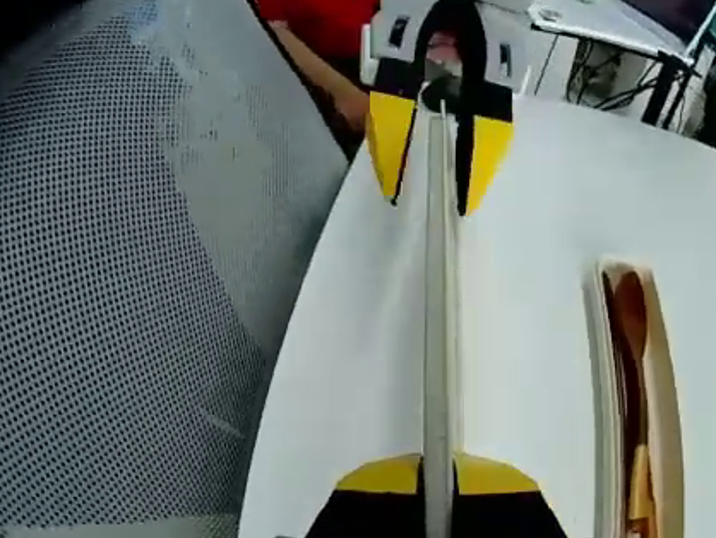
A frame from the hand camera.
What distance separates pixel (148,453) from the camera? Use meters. 0.164 meters
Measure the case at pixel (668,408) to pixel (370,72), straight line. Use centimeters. 26.3 centimeters
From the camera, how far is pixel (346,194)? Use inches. 13.0 inches
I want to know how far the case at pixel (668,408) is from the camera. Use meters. 0.151 meters
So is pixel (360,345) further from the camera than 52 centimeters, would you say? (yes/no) No
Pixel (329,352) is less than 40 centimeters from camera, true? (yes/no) Yes
